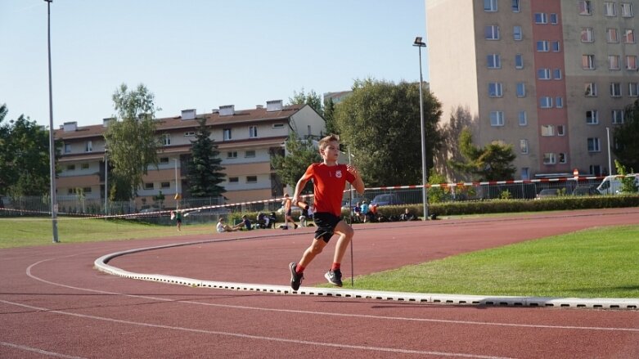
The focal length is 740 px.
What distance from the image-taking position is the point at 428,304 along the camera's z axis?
31.4ft

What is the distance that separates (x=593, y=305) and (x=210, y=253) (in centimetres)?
1580

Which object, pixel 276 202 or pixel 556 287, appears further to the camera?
pixel 276 202

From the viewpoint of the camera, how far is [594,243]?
16.5 meters

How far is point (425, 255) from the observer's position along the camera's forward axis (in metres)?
17.5

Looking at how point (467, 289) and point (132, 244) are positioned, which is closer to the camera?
point (467, 289)

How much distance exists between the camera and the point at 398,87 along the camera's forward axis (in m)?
72.2

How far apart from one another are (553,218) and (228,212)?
31523 millimetres

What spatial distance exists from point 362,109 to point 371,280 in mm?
60347

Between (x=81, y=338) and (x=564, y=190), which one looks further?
(x=564, y=190)

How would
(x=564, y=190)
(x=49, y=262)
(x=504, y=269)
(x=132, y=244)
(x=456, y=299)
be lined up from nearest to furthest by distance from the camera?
(x=456, y=299) < (x=504, y=269) < (x=49, y=262) < (x=132, y=244) < (x=564, y=190)

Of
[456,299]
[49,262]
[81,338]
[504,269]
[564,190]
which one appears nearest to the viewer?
[81,338]

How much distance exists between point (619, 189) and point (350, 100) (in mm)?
30867

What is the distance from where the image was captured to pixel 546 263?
13.0 metres

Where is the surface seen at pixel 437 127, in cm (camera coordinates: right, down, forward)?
(1166, -518, 7294)

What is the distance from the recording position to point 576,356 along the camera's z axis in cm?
615

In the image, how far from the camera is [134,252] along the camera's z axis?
24.7 metres

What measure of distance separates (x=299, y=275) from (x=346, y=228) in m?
1.12

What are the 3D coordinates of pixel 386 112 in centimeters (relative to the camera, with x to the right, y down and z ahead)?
(651, -651, 7150)

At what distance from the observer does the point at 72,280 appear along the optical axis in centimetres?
1520

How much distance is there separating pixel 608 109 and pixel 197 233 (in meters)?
45.3

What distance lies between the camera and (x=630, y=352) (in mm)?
6164

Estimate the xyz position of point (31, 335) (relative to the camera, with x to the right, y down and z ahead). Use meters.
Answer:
(-3.19, 1.73, 8.16)
